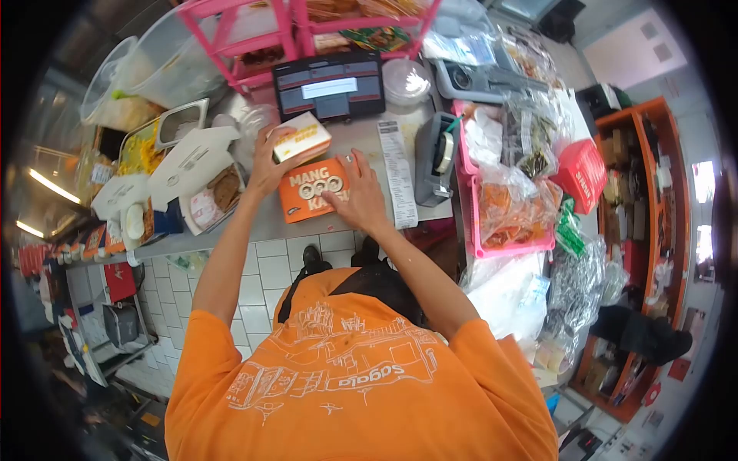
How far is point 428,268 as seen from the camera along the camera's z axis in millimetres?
384

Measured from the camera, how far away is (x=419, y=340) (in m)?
0.291

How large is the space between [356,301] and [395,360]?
14.3 cm

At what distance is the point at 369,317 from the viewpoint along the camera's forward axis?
363mm

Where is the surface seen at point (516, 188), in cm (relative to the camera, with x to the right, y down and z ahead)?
(35.3, -10.2, 49.2)

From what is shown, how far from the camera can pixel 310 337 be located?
1.116ft

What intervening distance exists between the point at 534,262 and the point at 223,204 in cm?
82.7

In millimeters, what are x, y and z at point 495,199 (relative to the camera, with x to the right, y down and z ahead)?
(286, -71, 489)

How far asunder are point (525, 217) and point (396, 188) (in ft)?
1.070

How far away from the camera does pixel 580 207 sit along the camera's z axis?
527 millimetres

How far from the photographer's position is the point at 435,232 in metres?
1.260

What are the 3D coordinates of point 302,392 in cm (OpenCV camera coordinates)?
(-7.6, 17.8, 20.7)

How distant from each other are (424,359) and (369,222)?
246 millimetres

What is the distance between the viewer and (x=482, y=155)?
20.35 inches

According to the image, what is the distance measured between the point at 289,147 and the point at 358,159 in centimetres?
14.4

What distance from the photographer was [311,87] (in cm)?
44.5

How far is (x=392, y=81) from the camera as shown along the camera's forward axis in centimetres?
49.2

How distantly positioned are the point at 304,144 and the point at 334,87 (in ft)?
0.562
